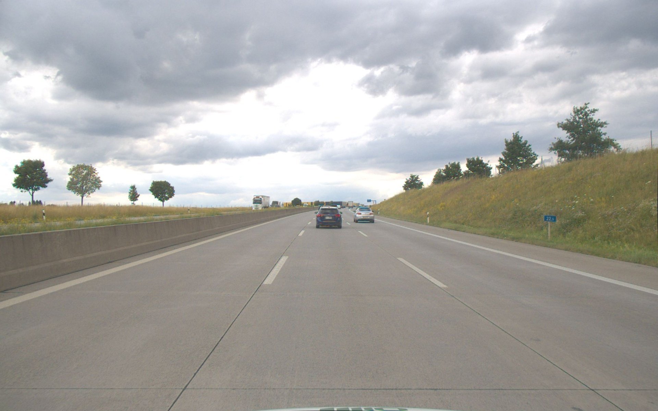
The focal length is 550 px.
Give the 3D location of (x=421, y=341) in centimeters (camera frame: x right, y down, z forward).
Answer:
(98, 149, 621)

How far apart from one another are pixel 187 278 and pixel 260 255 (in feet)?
17.9

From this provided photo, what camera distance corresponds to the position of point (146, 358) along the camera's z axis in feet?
17.8

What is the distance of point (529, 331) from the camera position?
22.4 feet

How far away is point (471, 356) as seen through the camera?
5.64 metres

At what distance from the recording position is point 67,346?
19.5 ft

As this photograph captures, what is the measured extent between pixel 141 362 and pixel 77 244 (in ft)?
27.5

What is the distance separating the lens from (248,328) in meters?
6.92

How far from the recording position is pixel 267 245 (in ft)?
69.2

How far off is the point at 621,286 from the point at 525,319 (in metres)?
4.37

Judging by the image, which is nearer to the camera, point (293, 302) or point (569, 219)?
point (293, 302)

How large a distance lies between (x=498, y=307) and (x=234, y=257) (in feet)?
30.7

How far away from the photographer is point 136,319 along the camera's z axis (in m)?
7.28

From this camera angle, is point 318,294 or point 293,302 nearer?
point 293,302

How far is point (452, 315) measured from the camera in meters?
7.83

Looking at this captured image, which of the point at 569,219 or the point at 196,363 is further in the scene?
the point at 569,219

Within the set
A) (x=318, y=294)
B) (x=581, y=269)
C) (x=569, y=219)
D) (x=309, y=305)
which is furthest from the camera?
(x=569, y=219)

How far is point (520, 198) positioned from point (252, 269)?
35394mm

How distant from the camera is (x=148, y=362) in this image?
5.43m

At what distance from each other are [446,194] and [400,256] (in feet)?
201

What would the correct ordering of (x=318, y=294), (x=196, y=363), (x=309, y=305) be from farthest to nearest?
(x=318, y=294)
(x=309, y=305)
(x=196, y=363)

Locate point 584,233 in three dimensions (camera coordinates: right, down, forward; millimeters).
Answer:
(11973, 1444, 26440)

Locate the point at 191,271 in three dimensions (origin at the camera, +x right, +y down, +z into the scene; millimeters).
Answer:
(-3273, 1509, 12637)
